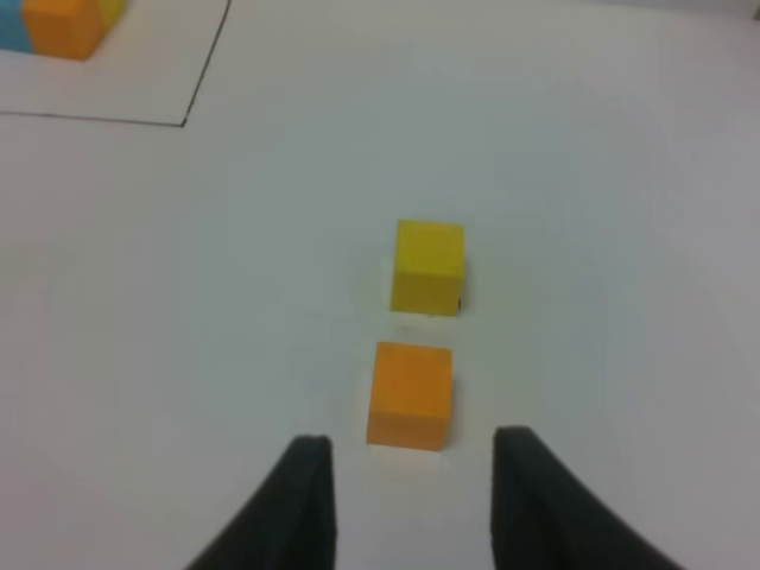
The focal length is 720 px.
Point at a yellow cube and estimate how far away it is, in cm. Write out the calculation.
Location: (428, 266)
Endpoints: (425, 314), (434, 221)
Size in the image = sqrt((434 - 425)**2 + (314 - 221)**2) = 93 px
Physical size ~ 5.5 cm
Depth = focal length * physical size / size in the image = 720 * 5.5 / 93 = 42.6 cm
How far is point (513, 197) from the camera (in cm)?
49.8
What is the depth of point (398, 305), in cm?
42.5
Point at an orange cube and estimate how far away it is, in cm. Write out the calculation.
Location: (410, 394)
Endpoints: (406, 448), (418, 345)
Size in the image = sqrt((418 - 406)**2 + (448 - 345)**2) = 104 px
Physical size ~ 5.3 cm
Depth = focal length * physical size / size in the image = 720 * 5.3 / 104 = 36.7 cm
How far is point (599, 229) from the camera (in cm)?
48.4
